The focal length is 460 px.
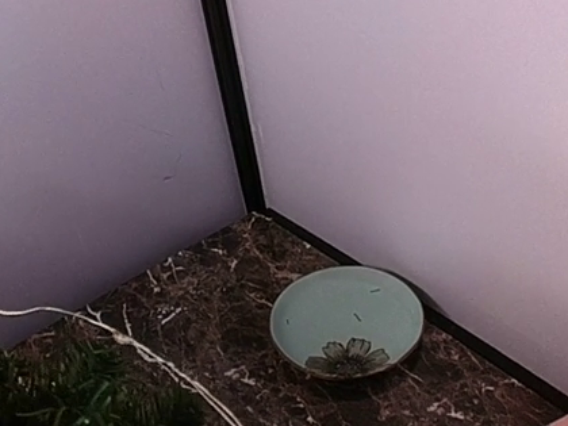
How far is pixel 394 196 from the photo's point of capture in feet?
1.943

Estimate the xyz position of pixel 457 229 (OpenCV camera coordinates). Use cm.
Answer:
(20.6, 1.7, 52.4)

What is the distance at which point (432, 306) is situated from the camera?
24.22 inches

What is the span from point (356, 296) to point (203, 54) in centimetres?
46.3

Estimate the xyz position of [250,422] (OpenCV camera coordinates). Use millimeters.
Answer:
(-37, 236, 486)

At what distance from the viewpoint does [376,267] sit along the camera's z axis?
2.188 ft

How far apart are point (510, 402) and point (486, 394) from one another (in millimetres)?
31

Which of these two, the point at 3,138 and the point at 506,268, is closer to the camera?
the point at 506,268

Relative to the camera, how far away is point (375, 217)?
0.645 m

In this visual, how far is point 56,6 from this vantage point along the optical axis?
1.840 feet

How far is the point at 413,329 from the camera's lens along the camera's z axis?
21.41 inches

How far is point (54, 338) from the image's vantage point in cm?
64.1

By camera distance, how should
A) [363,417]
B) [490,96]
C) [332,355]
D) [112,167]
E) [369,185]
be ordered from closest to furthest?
[490,96]
[363,417]
[332,355]
[369,185]
[112,167]

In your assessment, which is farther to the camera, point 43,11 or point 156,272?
point 156,272

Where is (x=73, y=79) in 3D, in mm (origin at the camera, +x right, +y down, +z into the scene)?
(-307, -202, 619)

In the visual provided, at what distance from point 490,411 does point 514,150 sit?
283mm

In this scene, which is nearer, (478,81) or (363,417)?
(478,81)

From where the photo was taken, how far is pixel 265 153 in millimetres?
816

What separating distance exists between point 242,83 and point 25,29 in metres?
0.370

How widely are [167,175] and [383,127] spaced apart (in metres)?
0.396

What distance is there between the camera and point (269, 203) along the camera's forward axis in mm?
887

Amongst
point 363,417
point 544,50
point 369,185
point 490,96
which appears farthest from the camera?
point 369,185

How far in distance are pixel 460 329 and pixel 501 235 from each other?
6.65 inches
